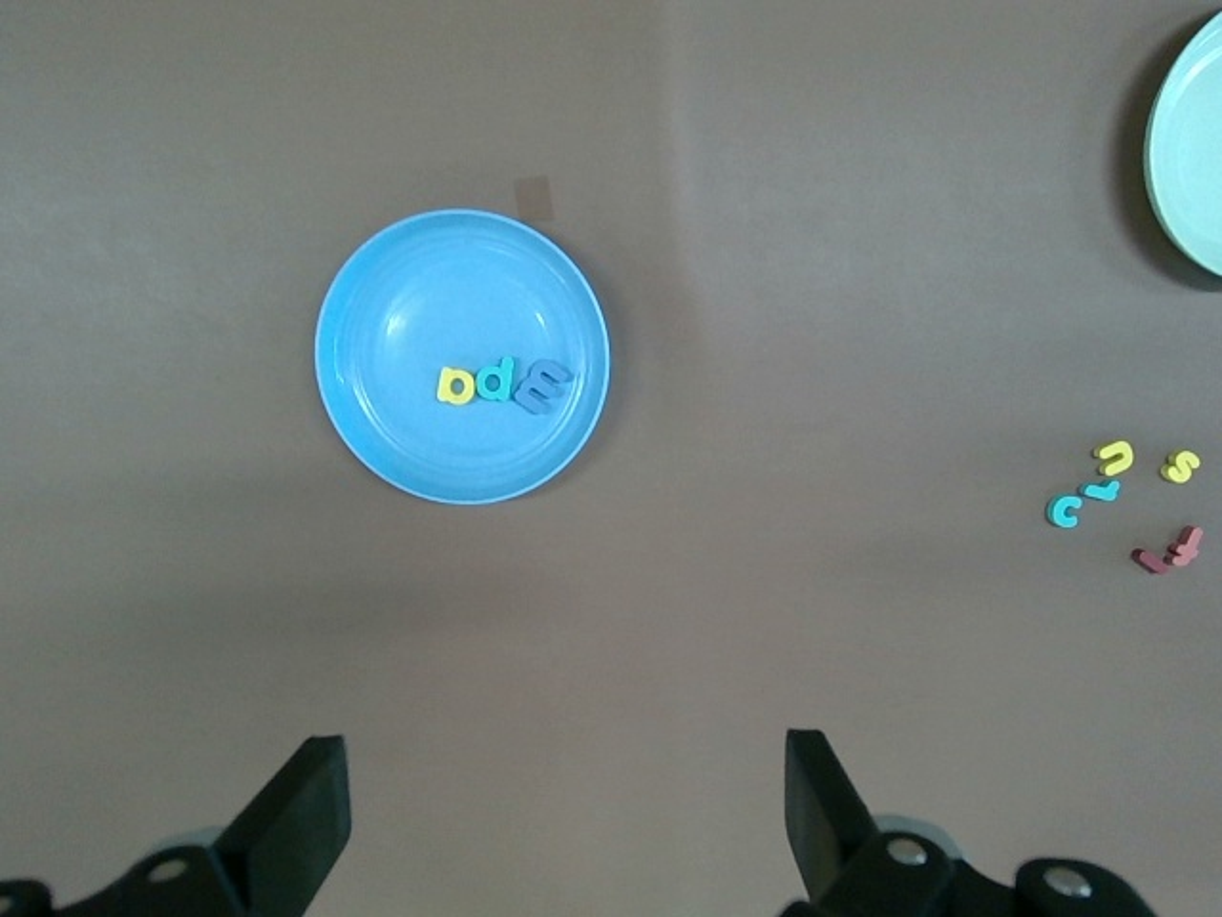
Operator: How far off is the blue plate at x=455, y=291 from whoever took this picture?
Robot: 51cm
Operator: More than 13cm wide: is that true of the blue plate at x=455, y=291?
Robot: Yep
